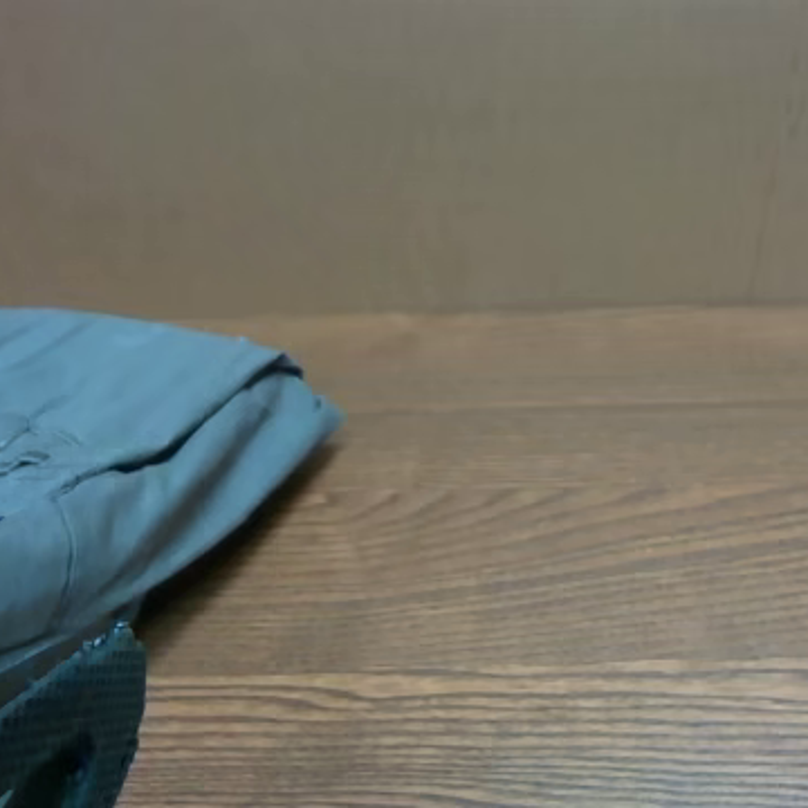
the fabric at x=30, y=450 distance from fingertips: 32 cm
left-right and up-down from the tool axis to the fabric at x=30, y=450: 21 cm left and 9 cm down
